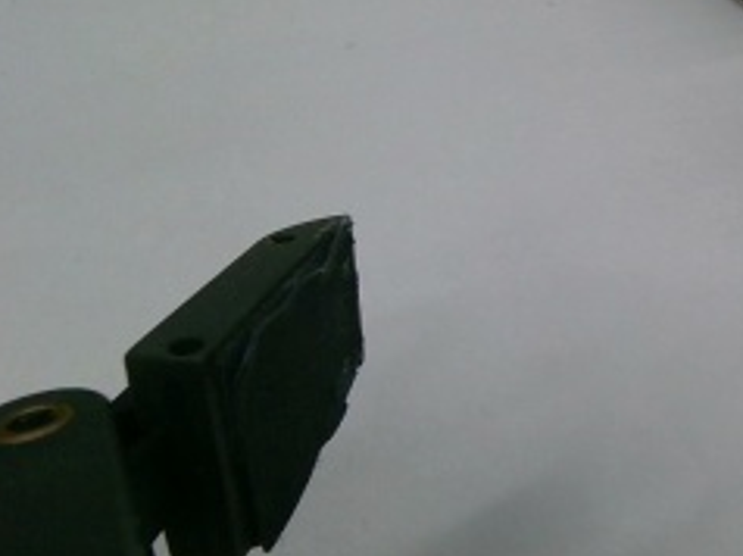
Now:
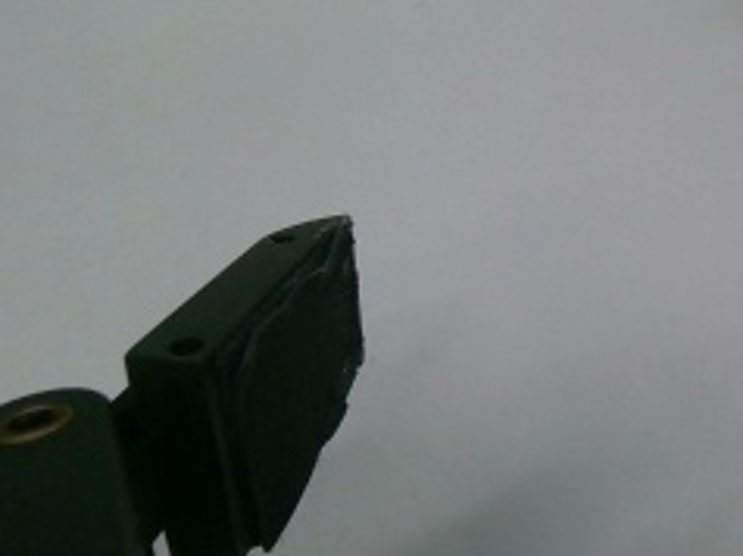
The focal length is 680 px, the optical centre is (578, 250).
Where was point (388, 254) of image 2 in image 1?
hidden
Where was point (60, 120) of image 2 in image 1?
out of view
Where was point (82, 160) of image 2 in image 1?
out of view
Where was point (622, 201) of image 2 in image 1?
[571, 254]
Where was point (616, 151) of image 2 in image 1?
[564, 198]
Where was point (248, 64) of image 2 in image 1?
[162, 119]
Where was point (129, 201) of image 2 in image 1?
[21, 288]
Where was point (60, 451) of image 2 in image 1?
on the gripper
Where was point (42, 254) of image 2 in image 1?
out of view
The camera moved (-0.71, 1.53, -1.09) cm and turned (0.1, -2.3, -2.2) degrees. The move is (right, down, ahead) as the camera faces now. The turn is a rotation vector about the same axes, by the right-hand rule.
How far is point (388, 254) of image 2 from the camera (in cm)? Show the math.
In image 1: hidden, so can't triangulate
Estimated depth ≈ 16.3 cm
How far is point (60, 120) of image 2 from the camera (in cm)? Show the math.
In image 1: out of view, so can't triangulate
Estimated depth ≈ 17.0 cm
